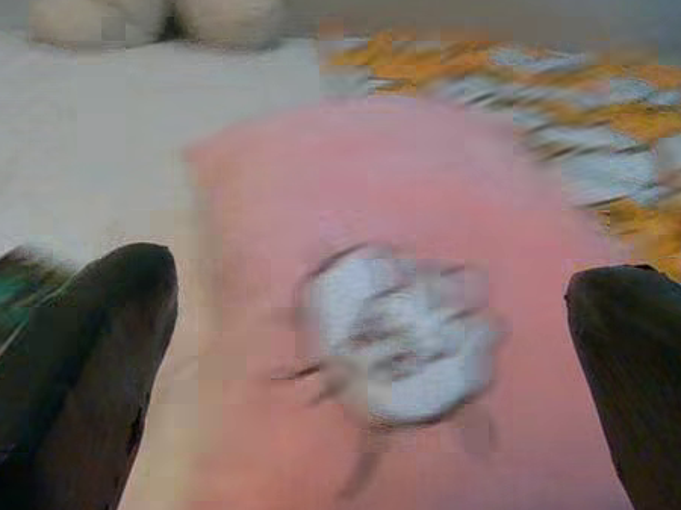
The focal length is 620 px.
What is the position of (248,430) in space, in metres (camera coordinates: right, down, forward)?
(-0.032, 0.062, 0.219)

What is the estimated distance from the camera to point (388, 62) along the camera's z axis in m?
1.063

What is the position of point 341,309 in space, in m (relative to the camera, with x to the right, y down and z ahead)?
(0.000, 0.021, 0.244)

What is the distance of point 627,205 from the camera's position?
615 mm

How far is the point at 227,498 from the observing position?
208 millimetres

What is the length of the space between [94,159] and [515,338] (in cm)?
52.7

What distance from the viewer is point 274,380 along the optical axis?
0.745 ft

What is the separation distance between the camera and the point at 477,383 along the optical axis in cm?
22.5

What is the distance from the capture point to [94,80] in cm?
86.7

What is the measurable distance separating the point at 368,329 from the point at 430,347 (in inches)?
0.95

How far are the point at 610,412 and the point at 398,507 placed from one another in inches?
5.23

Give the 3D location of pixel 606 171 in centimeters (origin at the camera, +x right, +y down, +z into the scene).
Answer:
(29.9, -9.4, 69.7)

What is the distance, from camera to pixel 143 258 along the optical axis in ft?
0.321

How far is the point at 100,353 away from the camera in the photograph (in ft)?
0.232

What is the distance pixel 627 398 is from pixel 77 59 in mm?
1028

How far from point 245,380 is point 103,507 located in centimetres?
15.7

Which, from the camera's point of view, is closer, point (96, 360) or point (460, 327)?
point (96, 360)

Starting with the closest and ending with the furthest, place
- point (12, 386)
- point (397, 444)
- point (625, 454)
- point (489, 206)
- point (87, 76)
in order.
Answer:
point (12, 386), point (625, 454), point (397, 444), point (489, 206), point (87, 76)

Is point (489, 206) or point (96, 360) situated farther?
point (489, 206)

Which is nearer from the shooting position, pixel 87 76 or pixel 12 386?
pixel 12 386

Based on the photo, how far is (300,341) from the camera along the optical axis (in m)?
0.235

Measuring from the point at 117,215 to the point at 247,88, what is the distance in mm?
417

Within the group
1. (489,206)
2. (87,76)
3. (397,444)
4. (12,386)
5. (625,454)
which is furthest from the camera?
(87,76)
